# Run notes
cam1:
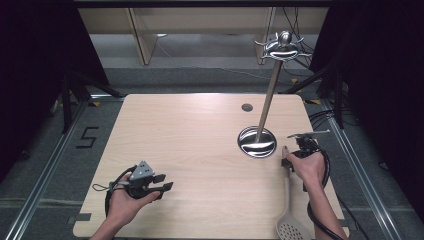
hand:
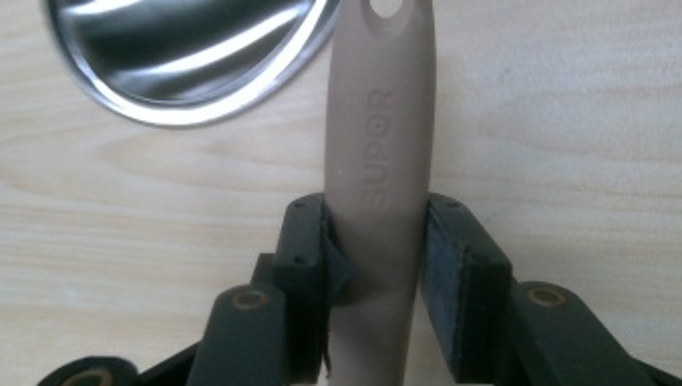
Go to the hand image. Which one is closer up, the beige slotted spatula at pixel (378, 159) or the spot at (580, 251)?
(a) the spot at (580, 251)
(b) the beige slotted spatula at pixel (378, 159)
(b) the beige slotted spatula at pixel (378, 159)
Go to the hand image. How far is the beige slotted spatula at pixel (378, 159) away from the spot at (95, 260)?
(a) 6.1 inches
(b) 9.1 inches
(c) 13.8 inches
(a) 6.1 inches
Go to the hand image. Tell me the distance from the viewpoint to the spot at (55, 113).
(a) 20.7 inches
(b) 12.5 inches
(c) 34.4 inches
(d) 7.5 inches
(d) 7.5 inches
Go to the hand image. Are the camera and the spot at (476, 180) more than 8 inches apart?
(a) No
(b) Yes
(a) No
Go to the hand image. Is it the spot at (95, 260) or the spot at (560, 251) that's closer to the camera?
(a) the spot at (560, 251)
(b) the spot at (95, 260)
(a) the spot at (560, 251)
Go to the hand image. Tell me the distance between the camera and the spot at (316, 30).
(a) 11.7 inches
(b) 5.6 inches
(b) 5.6 inches
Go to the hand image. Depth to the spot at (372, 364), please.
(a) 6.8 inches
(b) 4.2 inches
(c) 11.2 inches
(b) 4.2 inches
